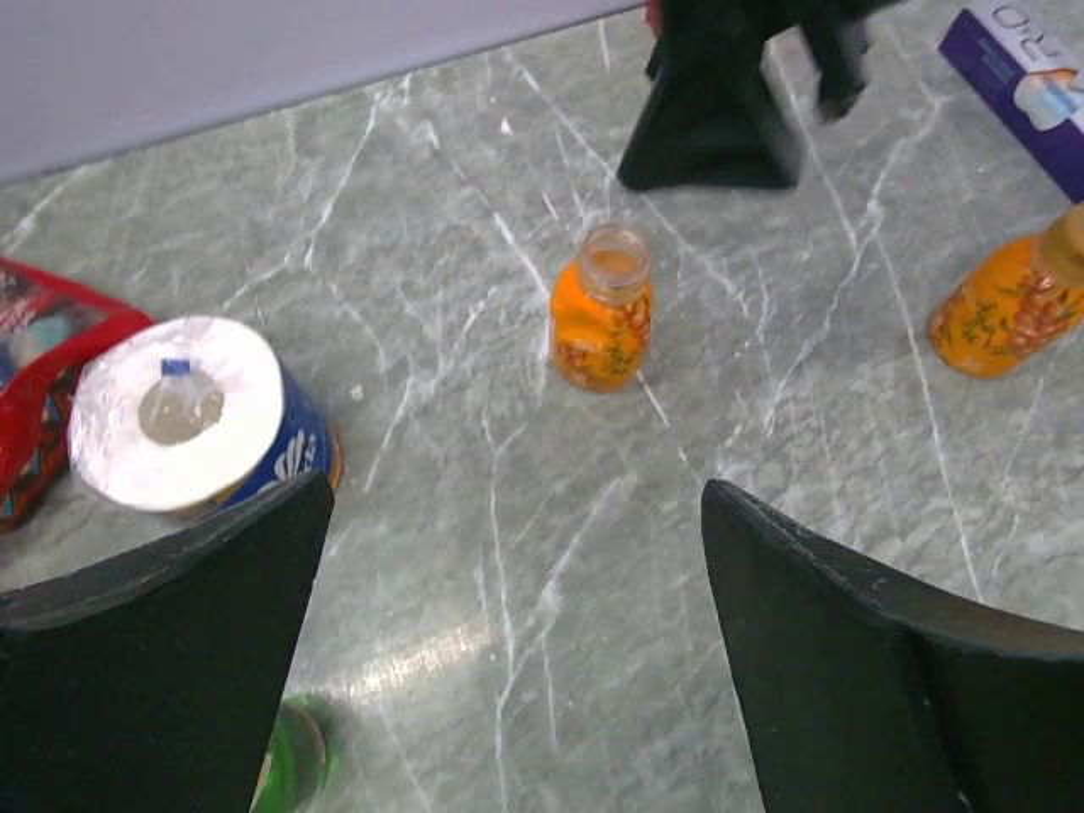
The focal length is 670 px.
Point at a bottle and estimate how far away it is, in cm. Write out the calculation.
Position in the image: (1018, 304)
Edge pixels: (994, 254), (1052, 340)
Size in the image = √((1052 - 994)² + (340 - 254)²) = 104 px
Physical size ≈ 6.1 cm
Distance = focal length · physical size / size in the image = 670 · 6.1 / 104 = 39.3 cm
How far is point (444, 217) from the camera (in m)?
0.496
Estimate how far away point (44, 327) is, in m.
0.408
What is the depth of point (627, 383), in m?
0.444
